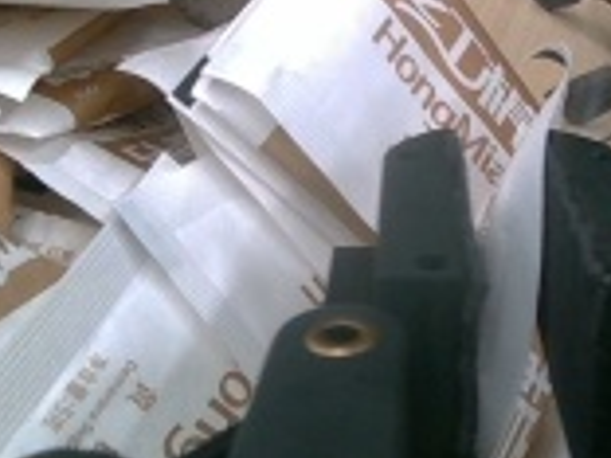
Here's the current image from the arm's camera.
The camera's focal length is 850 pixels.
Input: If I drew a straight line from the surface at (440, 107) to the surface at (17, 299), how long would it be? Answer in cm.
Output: 6.1
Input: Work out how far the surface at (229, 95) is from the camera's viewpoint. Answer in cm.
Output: 11.4
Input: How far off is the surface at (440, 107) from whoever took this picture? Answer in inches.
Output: 4.8
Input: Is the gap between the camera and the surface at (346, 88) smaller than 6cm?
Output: Nope.
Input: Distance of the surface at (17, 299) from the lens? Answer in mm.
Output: 98
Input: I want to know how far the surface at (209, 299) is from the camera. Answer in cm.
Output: 10.7
